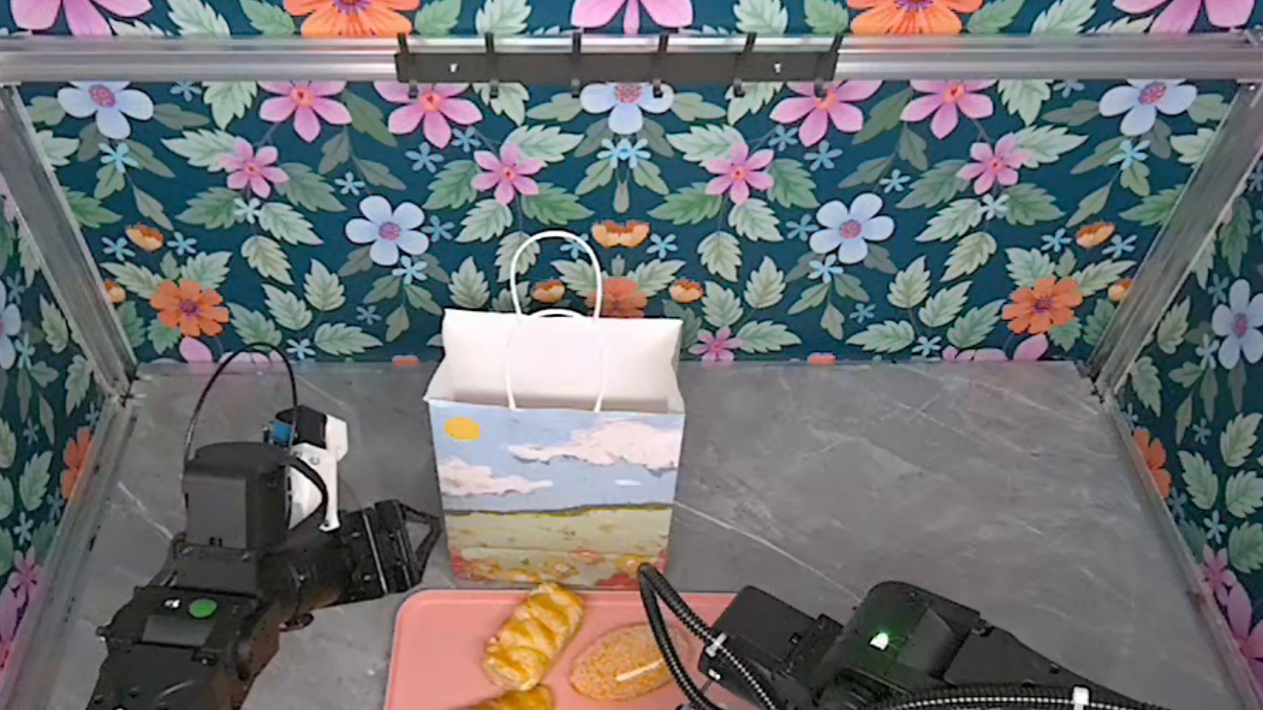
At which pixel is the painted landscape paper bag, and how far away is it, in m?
(559, 434), 0.855 m
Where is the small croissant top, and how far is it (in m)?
(545, 617), 0.972 m
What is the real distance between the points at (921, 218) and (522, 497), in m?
0.549
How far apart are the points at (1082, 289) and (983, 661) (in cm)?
81.5
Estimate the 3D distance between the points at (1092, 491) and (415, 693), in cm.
74.8
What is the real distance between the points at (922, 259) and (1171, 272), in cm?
26.4
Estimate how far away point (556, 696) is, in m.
0.960
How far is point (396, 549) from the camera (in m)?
0.748
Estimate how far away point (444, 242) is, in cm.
113.2
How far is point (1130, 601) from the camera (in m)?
1.038
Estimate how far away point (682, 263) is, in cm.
115.5
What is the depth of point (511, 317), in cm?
90.3
